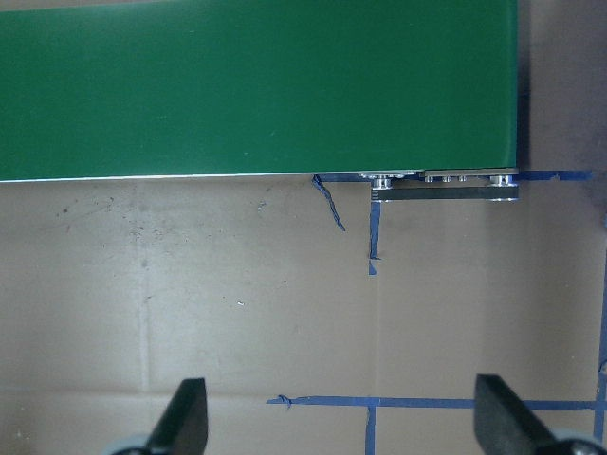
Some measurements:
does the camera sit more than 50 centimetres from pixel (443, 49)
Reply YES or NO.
NO.

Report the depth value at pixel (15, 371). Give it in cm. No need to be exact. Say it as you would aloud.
Forty-nine centimetres.

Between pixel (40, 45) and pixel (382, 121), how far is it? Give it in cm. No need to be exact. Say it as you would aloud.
Thirty-one centimetres.

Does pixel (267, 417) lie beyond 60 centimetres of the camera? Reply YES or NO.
NO.

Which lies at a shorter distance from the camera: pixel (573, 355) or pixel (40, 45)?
Pixel (40, 45).

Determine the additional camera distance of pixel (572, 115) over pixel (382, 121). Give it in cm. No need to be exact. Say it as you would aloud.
Six centimetres.

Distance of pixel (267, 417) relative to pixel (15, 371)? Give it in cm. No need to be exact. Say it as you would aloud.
Twenty-nine centimetres.

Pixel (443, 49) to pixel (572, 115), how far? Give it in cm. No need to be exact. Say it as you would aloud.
Seventeen centimetres.

